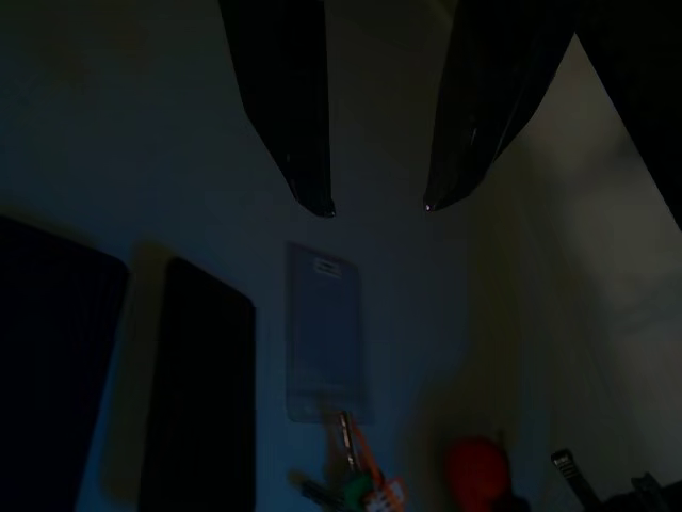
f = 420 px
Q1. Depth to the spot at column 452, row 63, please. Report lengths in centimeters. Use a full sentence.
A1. The camera sees the spot at column 452, row 63 at a depth of 7.8 centimeters.

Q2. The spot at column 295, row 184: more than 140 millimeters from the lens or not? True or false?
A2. False

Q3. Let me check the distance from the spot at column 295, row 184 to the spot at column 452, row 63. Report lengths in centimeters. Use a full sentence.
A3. The real-world distance between the spot at column 295, row 184 and the spot at column 452, row 63 is approximately 3.8 centimeters.

